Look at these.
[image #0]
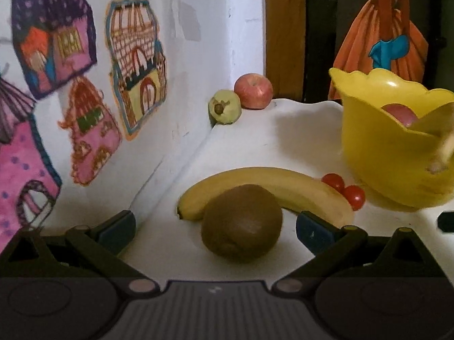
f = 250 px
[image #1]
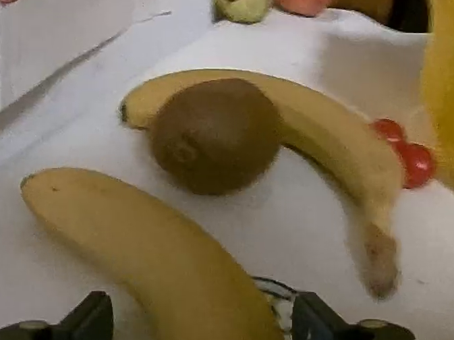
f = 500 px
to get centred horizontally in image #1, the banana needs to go left.
